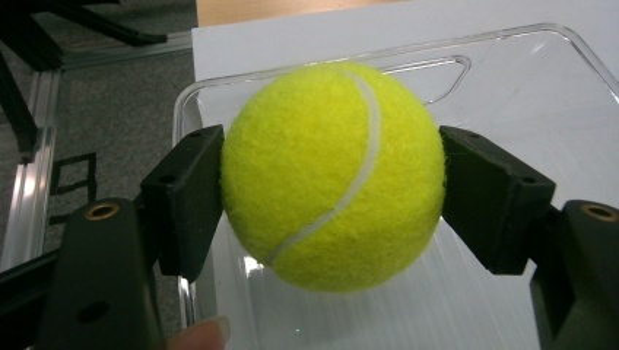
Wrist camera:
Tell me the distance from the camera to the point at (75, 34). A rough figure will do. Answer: approx. 1184 mm
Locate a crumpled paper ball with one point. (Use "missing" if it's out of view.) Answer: missing
